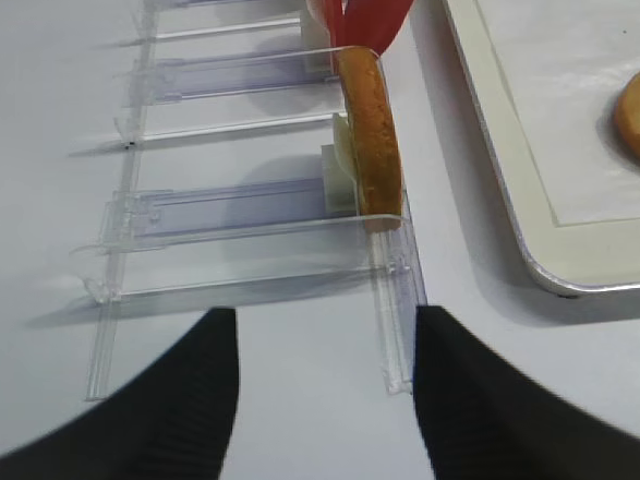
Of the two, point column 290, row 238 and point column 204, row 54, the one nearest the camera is point column 290, row 238.
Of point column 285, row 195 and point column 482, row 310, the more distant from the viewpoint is point column 285, row 195.
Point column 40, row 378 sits thirty-two centimetres from the camera.
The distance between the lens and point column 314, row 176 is thirty-seven centimetres.
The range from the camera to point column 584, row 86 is thirty-nine centimetres.
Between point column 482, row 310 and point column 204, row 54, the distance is thirty centimetres.
